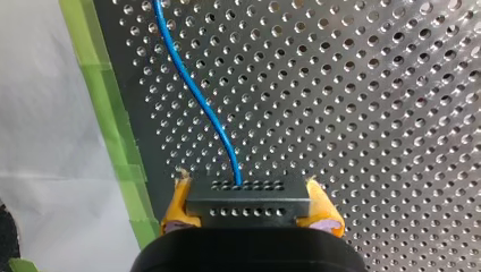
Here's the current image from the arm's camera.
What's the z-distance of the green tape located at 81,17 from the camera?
34.6 cm
